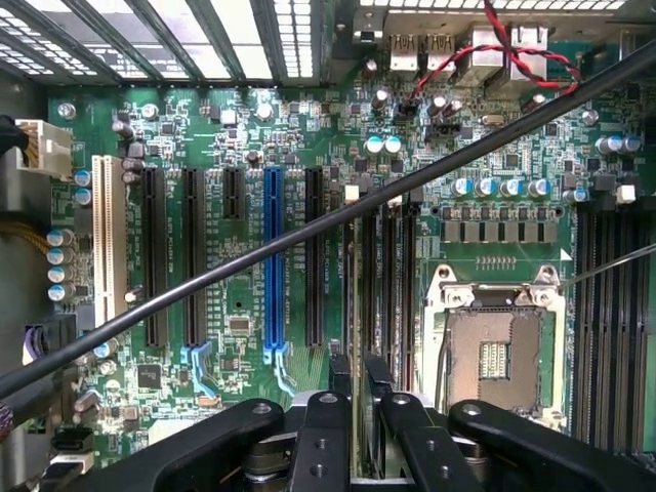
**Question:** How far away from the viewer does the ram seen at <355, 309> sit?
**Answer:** 21cm

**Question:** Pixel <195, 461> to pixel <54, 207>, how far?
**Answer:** 18cm

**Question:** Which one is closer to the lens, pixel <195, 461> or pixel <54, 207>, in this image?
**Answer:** pixel <195, 461>

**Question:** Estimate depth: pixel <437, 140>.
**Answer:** 21cm

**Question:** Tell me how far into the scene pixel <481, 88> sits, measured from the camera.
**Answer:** 21cm

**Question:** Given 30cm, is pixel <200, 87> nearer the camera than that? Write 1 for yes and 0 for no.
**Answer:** 1

